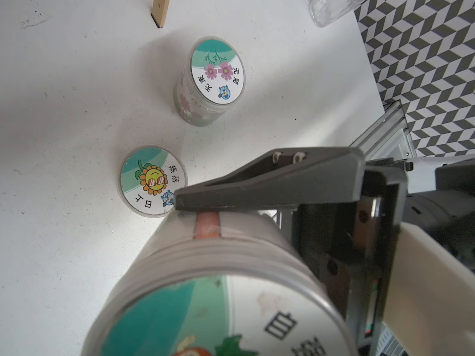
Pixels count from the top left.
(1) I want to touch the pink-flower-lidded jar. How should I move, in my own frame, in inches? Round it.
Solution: right: 0 in, up: 4 in, forward: 10 in
